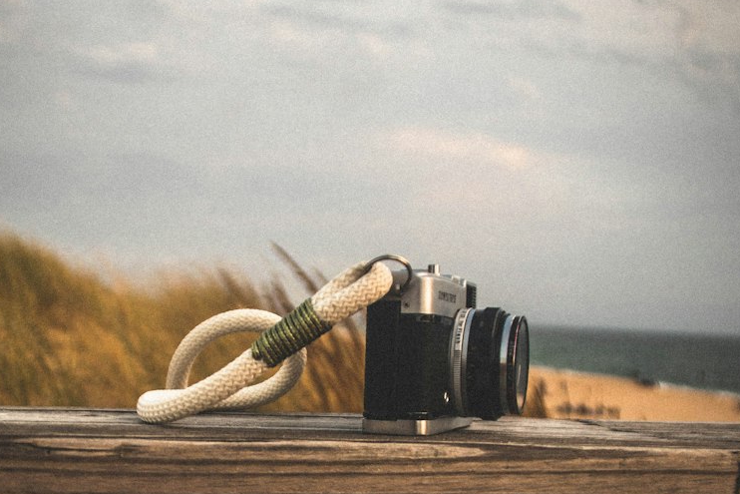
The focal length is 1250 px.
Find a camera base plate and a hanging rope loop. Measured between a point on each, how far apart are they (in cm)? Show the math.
Camera base plate: pixel (416, 425), depth ≈ 58.0 cm
Hanging rope loop: pixel (247, 395), depth ≈ 64.6 cm
Difference in the image plane ≈ 8.2 cm
Depth difference = 64.6 − 58.0 = 6.6 cm
Straight-line distance = √(difference in the image plane² + depth difference²) = √(8.2² + 6.6²) = 10.5 cm
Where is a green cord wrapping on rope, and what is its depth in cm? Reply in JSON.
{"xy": [289, 334], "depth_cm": 56.4}
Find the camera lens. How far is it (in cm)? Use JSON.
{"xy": [489, 363], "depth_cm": 59.8}
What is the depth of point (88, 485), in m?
0.525
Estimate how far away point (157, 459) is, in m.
0.526
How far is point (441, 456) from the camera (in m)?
0.537
